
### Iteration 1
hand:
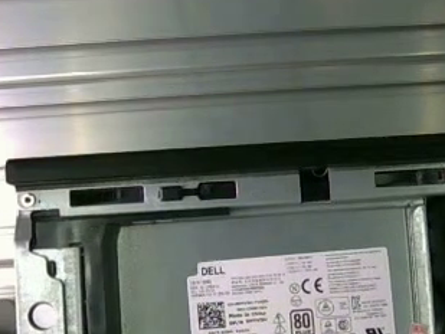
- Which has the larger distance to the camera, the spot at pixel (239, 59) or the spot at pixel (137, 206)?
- the spot at pixel (239, 59)
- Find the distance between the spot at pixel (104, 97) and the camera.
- 15.3in
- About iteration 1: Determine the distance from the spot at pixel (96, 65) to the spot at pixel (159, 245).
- 8.4in

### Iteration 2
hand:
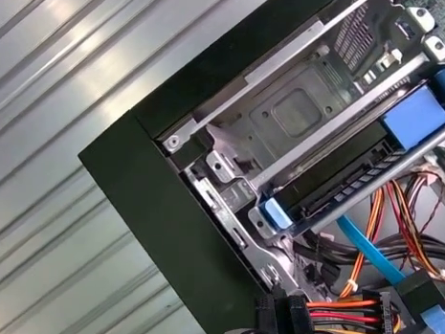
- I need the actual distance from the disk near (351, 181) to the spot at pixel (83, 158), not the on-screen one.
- 5.2in
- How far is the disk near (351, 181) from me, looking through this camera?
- 7.3in

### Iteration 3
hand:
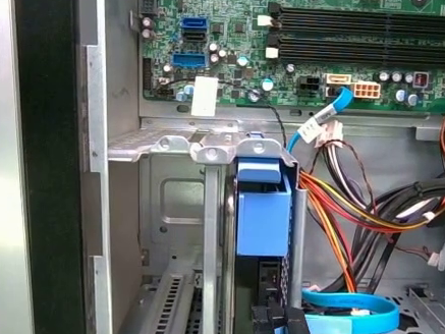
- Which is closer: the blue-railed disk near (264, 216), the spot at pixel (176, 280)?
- the blue-railed disk near (264, 216)
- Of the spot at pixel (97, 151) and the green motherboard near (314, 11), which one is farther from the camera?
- the green motherboard near (314, 11)
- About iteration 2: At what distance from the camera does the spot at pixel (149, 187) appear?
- 7.2in
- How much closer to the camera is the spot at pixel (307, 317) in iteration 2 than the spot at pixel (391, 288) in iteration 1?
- 3.5in
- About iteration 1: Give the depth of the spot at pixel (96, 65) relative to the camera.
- 15.5in
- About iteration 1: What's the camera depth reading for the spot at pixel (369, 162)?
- 8.3in
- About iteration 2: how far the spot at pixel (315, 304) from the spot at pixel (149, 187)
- 3.7in
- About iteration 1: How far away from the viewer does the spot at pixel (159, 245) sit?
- 8.4in
